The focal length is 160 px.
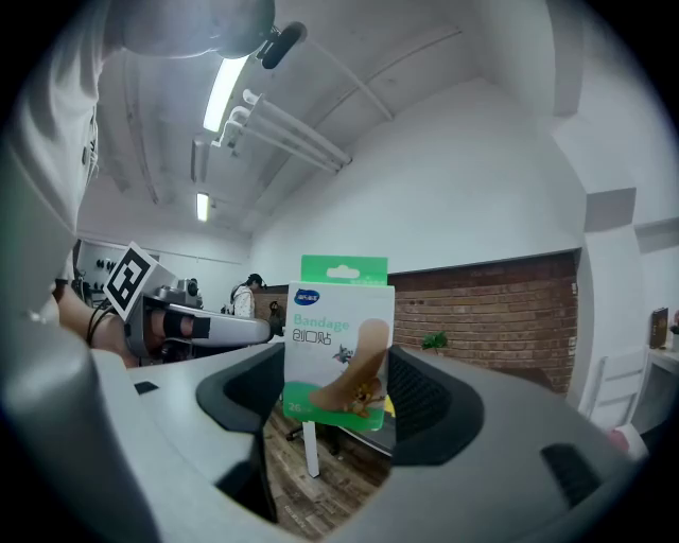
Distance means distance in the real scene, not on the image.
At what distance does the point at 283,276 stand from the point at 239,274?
7.990ft

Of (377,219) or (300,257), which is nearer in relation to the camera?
(377,219)

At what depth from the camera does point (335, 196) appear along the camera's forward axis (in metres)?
1.80

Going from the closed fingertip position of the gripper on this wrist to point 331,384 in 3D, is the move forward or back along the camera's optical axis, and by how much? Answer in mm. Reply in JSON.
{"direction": "back", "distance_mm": 23}

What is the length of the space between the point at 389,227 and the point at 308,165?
1.73 meters

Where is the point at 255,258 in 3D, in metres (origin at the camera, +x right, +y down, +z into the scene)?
(-2.188, -0.265, 3.797)

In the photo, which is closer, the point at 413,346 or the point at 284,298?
the point at 413,346

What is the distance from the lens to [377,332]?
0.285ft

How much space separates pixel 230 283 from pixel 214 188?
2.61 metres

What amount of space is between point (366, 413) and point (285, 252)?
262.5 centimetres

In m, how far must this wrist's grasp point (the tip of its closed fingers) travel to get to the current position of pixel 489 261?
1.07

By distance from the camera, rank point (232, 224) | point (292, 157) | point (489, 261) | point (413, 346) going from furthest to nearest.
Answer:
point (232, 224)
point (292, 157)
point (413, 346)
point (489, 261)

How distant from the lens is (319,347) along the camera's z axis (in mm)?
86

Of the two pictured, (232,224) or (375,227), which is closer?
(375,227)

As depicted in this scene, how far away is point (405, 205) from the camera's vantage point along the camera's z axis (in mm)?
1164

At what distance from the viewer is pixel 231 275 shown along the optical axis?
3.85 m

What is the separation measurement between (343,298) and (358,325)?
17mm

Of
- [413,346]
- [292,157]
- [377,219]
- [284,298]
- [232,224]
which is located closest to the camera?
[413,346]

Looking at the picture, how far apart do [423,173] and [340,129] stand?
4.027 ft

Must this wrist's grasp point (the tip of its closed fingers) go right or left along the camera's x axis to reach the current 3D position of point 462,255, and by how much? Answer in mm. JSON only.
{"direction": "right", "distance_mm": 753}

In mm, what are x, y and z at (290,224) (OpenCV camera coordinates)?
(-846, -740, 2552)

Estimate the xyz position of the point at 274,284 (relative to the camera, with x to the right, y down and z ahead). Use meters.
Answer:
(-1.175, 0.285, 2.695)

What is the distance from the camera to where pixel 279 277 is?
2569mm

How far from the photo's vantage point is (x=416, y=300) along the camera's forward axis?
114.5cm

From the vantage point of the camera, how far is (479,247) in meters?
0.78

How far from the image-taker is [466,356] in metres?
0.82

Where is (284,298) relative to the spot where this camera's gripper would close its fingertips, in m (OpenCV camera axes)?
(-0.952, 0.460, 2.525)
